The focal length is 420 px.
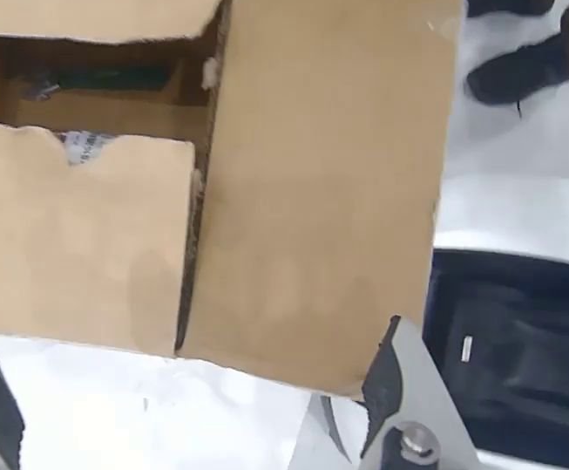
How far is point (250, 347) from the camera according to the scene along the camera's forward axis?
21.1 cm

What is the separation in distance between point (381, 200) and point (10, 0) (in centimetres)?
25.1

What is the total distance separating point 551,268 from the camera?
73.6 cm

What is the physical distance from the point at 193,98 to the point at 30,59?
167 mm

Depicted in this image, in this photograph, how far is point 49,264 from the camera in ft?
0.726

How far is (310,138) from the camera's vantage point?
0.728 ft

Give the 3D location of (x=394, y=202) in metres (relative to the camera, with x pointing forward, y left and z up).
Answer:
(0.202, -0.047, 0.013)

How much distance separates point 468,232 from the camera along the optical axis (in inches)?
29.14

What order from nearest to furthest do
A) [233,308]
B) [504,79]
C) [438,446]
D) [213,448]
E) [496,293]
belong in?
[438,446] → [233,308] → [213,448] → [496,293] → [504,79]

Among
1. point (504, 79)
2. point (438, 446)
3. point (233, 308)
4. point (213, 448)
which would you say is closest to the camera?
point (438, 446)

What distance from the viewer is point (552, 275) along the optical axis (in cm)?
74.6

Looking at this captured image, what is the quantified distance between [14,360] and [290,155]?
0.341 m

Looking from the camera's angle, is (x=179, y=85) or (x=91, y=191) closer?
(x=91, y=191)

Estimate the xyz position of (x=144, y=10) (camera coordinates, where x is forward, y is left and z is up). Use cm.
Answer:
(25.1, 8.2, 13.3)

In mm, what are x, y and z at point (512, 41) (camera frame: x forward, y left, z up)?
(1173, -534, 455)

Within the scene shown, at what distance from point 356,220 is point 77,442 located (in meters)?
0.345

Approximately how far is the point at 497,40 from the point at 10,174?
1.228 meters

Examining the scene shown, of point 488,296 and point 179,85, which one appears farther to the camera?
point 488,296

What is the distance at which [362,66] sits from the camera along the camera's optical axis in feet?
0.725

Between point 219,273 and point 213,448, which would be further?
point 213,448

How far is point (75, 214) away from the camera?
0.745ft

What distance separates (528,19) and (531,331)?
81.1 cm

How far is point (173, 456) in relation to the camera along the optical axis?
36.5 centimetres
